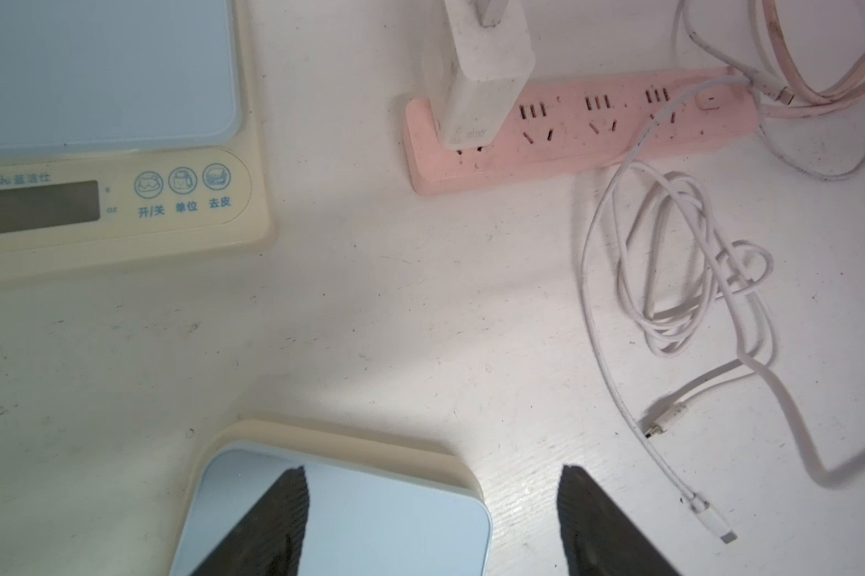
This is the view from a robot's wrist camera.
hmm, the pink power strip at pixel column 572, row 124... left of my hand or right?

right

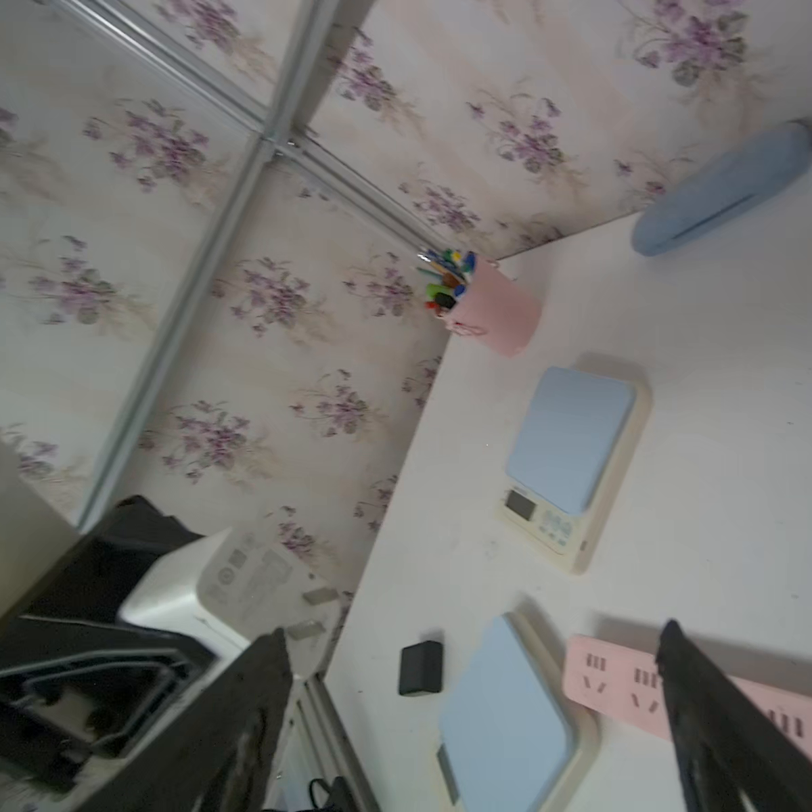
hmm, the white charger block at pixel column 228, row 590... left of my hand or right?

left

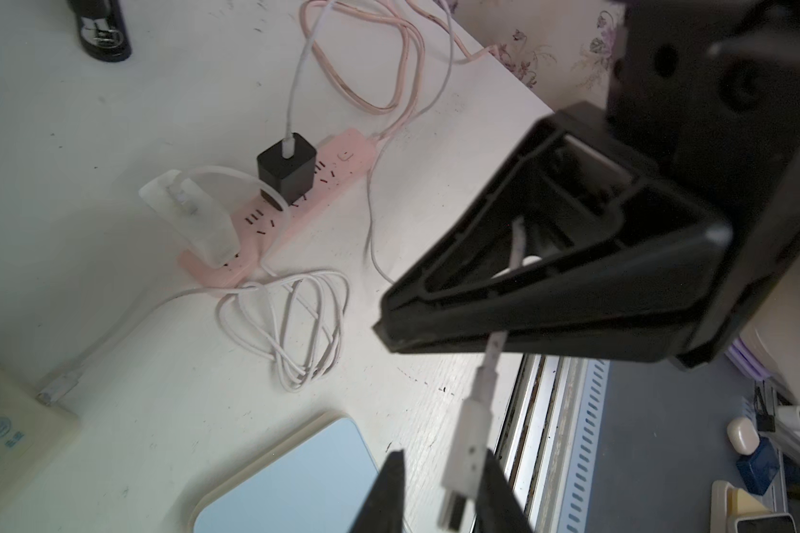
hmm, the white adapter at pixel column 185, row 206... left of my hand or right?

left

